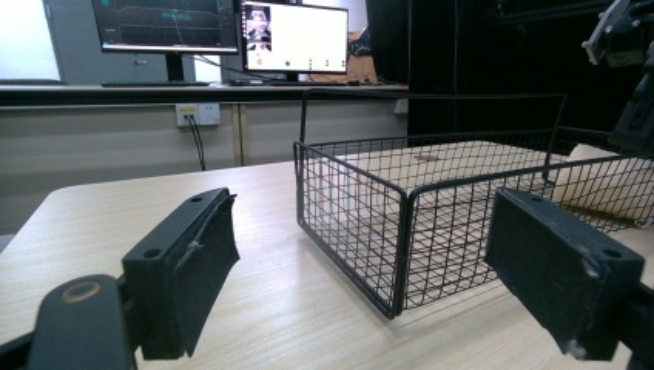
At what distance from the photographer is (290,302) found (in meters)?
0.219

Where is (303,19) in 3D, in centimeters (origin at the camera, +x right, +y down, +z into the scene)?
(-7.3, -50.2, 100.7)

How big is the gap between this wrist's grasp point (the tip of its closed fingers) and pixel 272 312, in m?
0.129

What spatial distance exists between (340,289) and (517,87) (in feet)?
3.741

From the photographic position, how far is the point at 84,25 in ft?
4.373

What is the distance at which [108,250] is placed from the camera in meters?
0.278

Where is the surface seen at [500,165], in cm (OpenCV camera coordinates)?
(28.5, -3.2, 54.9)

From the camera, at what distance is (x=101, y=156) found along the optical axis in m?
0.851

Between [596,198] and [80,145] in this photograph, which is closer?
[596,198]

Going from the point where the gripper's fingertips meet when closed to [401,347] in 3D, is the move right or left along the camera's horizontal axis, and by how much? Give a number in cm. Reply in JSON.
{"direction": "right", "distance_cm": 3.1}

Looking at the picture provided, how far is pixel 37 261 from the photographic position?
0.262 meters

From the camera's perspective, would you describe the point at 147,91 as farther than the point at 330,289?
Yes

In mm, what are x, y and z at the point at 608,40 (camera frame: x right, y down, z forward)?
(282, -145, 334)

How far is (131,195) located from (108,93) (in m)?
0.543

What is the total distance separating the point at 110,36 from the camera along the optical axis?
0.825 m

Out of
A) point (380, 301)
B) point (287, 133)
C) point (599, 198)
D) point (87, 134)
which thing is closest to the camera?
point (380, 301)

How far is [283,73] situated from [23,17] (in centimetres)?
104.1

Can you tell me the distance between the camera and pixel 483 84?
115.8cm

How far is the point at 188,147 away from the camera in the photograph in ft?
3.072

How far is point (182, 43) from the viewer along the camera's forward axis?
89.5 cm

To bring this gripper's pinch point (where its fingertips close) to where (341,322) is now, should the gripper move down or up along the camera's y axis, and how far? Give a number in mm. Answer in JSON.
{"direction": "down", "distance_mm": 76}

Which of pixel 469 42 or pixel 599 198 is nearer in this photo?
pixel 599 198

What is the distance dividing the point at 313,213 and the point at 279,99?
697 millimetres

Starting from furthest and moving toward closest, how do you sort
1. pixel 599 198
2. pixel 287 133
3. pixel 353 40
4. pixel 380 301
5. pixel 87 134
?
pixel 353 40 > pixel 287 133 > pixel 87 134 > pixel 599 198 > pixel 380 301

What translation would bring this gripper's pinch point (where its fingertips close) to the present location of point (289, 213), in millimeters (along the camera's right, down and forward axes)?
(-50, 23, 246)

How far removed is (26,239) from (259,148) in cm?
75.1

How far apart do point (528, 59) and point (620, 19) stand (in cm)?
83.4
